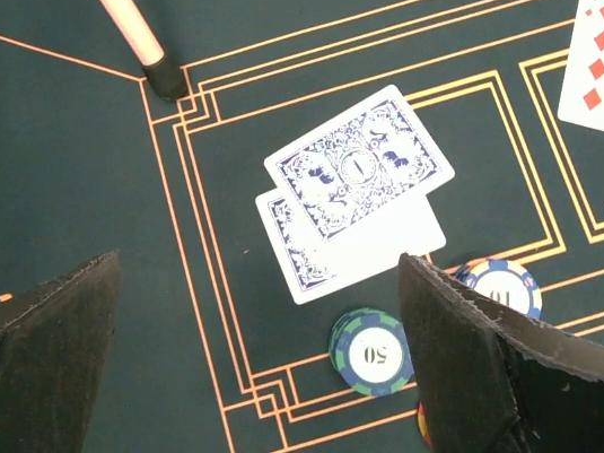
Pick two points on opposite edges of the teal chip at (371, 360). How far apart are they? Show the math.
Real span ≈ 4.3 cm
Endpoints: (359, 308), (379, 396)
Span in pixels = √((379 - 359)² + (396 - 308)²) = 90 px
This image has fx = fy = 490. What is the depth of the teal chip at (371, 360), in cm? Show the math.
Depth = focal length × real span / span in pixels = 490 × 4.3 / 90 = 23.4 cm
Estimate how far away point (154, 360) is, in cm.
25.9
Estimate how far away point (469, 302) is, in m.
0.103
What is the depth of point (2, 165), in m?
0.282
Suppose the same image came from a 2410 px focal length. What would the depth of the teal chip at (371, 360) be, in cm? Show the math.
Depth = focal length × real span / span in pixels = 2410 × 4.3 / 90 = 115.1 cm
